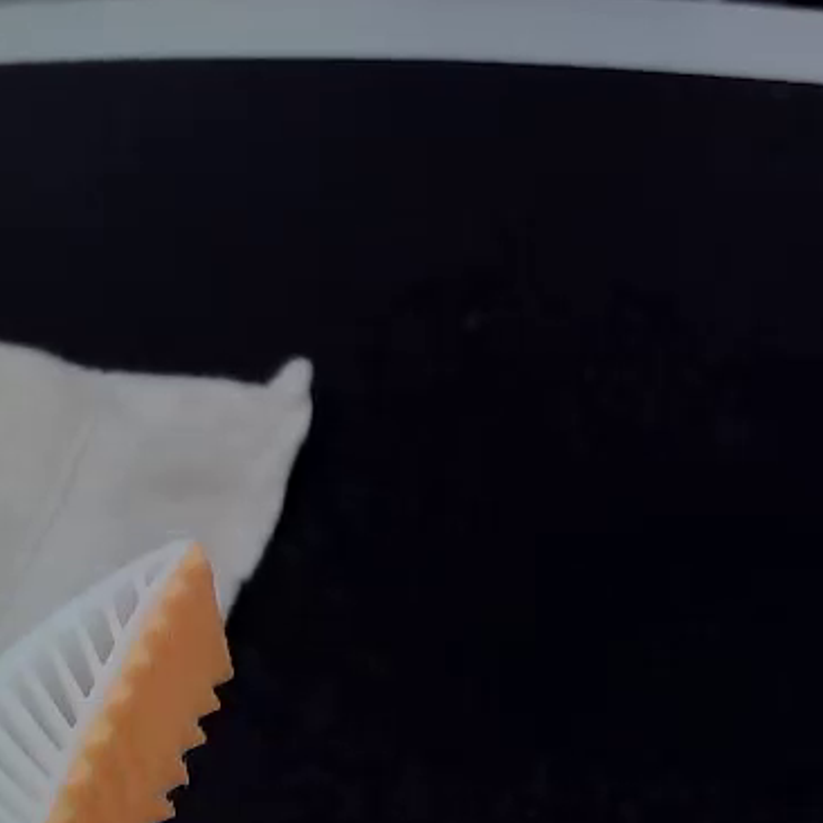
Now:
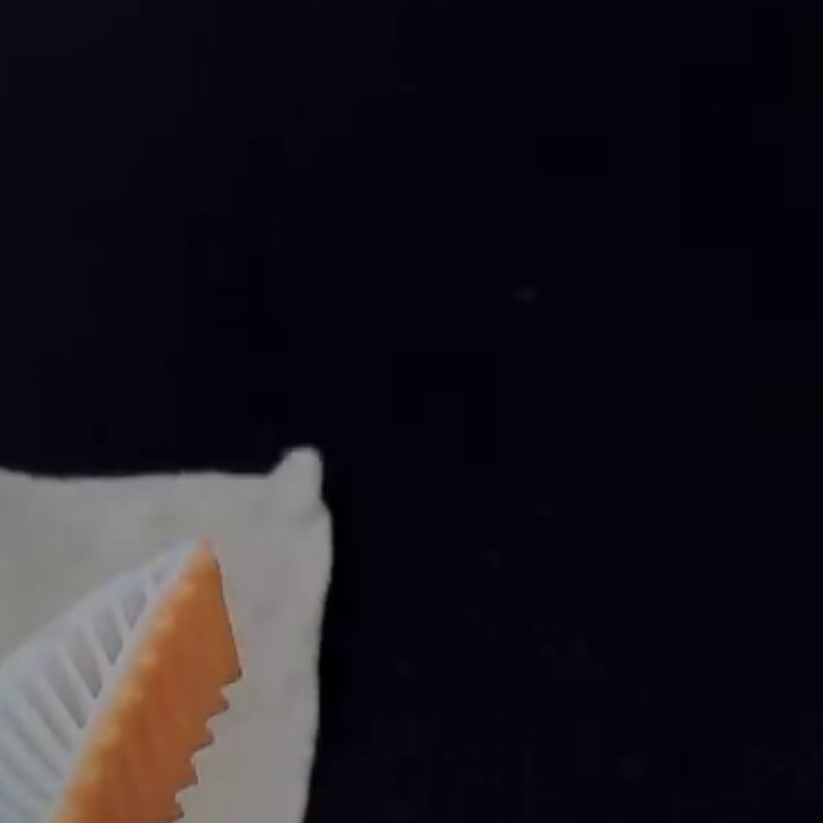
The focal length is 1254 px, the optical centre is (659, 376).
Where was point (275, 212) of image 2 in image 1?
[289, 255]
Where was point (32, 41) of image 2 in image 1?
[96, 134]
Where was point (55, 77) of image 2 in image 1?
[115, 158]
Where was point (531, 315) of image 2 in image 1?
[472, 329]
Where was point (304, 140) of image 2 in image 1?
[315, 220]
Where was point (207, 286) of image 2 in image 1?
[233, 288]
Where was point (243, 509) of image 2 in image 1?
[246, 398]
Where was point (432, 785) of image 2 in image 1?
[359, 557]
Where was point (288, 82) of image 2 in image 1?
[306, 186]
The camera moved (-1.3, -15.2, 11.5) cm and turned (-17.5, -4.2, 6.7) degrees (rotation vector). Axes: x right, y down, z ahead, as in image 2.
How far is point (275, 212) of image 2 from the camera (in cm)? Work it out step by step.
Match in image 1: (289, 255)
Lens distortion: too large to triangulate
Estimated depth ≈ 43.2 cm
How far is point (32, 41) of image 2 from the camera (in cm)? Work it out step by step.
Match in image 1: (96, 134)
Lens distortion: too large to triangulate
Estimated depth ≈ 55.2 cm
